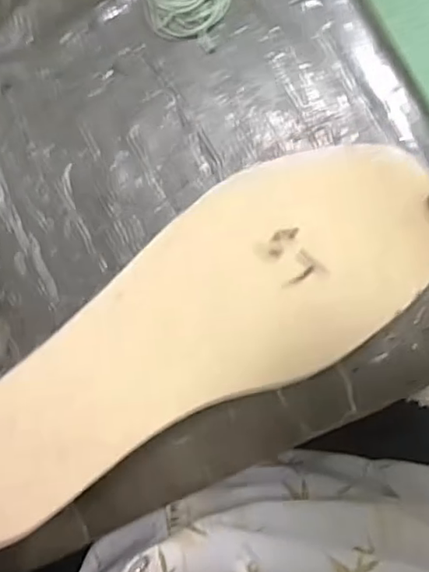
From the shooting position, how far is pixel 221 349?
28.0cm

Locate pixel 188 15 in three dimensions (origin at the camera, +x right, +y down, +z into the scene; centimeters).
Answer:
(-1.5, -16.3, 34.8)

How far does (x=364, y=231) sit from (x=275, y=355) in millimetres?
70

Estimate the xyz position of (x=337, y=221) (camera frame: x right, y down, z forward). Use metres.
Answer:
(0.055, -0.029, 0.271)

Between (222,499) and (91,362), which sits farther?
(222,499)

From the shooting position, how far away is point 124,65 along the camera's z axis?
1.178ft

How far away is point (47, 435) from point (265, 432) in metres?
0.135

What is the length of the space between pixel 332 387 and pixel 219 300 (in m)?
0.112

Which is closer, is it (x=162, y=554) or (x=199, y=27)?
(x=162, y=554)

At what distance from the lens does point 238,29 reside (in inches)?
13.71

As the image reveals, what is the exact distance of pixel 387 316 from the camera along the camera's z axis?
27.6 centimetres

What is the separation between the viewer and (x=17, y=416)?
0.884ft

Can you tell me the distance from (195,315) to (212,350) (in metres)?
0.019

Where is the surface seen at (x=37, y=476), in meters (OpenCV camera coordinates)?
(-0.083, 0.089, 0.273)

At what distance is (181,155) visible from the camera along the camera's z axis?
0.357 metres

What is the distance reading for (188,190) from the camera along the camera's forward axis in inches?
14.02

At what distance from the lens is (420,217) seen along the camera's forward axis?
26.4cm

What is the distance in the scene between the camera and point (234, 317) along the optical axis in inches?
10.99

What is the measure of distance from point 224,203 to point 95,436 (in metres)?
0.125

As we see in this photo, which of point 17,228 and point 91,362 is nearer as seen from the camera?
point 91,362

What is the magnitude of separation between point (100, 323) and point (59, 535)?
0.576 ft
